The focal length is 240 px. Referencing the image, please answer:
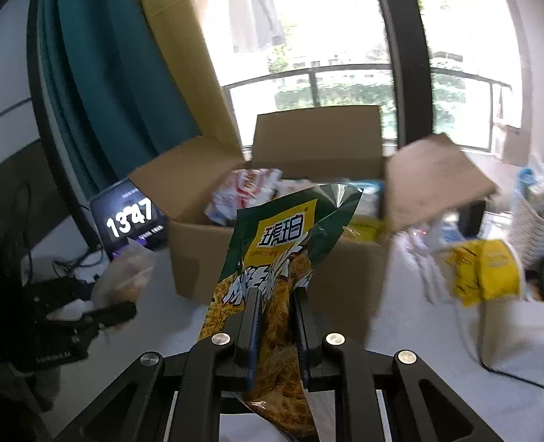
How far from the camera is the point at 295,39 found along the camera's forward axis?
54.81 inches

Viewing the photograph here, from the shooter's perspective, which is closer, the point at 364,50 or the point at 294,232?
the point at 294,232

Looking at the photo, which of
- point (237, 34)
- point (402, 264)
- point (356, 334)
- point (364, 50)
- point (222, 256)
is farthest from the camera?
point (364, 50)

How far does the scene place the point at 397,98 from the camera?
1.152 ft

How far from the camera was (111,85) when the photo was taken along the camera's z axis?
36.8cm

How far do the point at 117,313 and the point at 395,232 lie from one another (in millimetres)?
254

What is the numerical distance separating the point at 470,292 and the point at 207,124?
0.514 metres

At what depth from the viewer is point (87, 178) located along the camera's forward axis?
19.55 inches

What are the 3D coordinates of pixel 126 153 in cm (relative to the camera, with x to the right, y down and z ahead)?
(-35.0, -16.7, 47.3)

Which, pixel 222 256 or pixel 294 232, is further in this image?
pixel 222 256

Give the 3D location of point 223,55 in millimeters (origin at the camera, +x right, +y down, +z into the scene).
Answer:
(-408, -1406, 1601)

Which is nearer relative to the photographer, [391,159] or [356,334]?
[356,334]

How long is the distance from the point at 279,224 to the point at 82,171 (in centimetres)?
64.8

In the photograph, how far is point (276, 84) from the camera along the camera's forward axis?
1.668 m

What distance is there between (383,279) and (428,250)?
16.7 cm

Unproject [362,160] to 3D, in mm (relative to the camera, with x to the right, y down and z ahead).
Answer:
(155, -106, 376)

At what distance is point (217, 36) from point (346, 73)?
106.9cm

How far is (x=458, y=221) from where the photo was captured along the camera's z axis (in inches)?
11.78

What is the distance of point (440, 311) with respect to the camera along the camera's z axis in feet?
0.754

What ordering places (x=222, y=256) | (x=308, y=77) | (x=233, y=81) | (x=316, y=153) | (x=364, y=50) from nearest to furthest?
(x=222, y=256), (x=316, y=153), (x=364, y=50), (x=308, y=77), (x=233, y=81)

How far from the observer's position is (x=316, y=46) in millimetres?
1383

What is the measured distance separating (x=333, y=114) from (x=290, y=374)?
43.3 cm

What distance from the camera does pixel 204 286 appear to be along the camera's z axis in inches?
11.16
